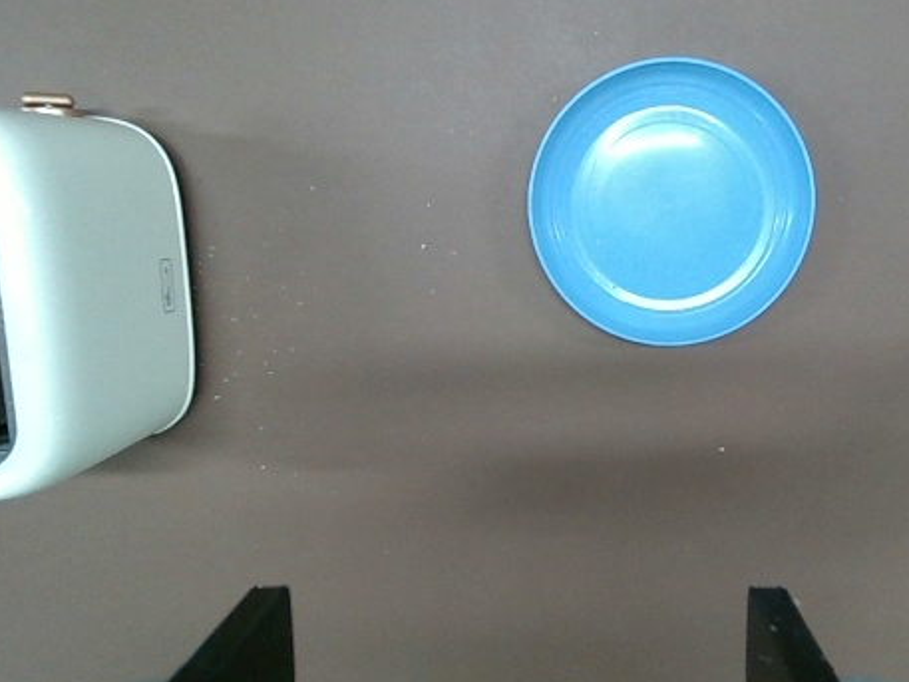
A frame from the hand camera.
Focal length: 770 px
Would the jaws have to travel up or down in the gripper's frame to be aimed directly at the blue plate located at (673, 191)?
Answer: Move the gripper up.
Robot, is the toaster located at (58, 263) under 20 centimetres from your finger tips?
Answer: No
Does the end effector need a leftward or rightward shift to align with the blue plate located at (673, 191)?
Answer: Going by the photo, right.
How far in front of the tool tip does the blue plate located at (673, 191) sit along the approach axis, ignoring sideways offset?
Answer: 0.392 metres more.
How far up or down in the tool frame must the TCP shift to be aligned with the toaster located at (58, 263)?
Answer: Go 0.066 metres up.
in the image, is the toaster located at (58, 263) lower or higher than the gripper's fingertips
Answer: In the image, the toaster located at (58, 263) appears higher than the gripper's fingertips.
